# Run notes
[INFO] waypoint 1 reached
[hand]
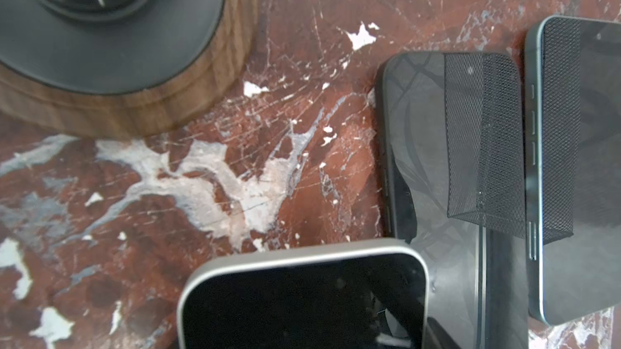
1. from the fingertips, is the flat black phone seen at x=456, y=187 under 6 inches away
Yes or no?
yes
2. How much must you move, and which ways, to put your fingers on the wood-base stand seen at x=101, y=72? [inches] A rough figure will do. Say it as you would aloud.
left: two inches, up: three inches, forward: one inch
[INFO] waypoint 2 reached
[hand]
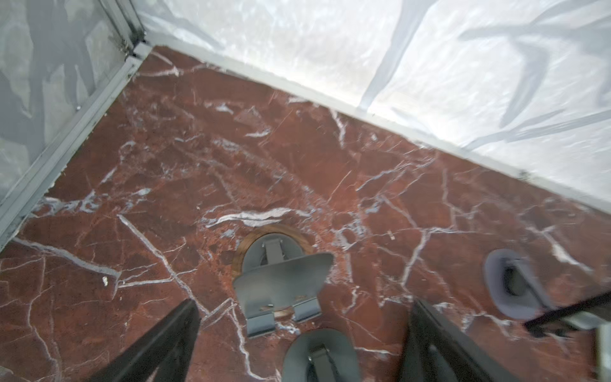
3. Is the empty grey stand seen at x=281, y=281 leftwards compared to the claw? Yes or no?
yes
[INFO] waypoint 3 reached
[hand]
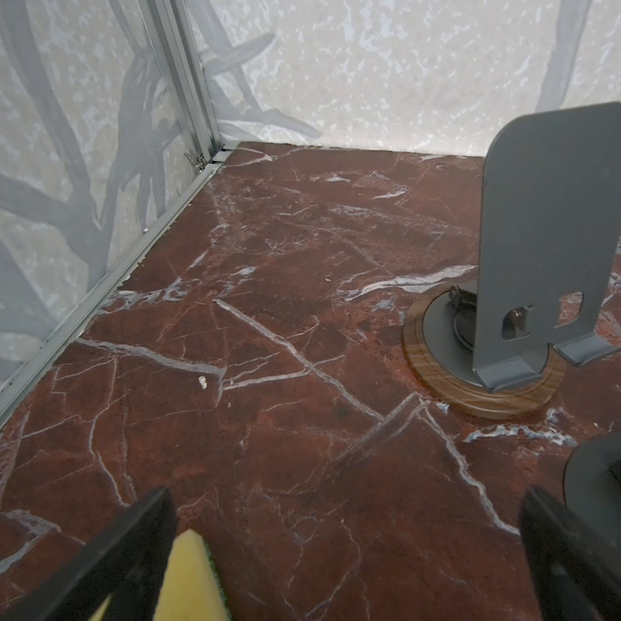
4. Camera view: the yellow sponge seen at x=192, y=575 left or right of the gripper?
left
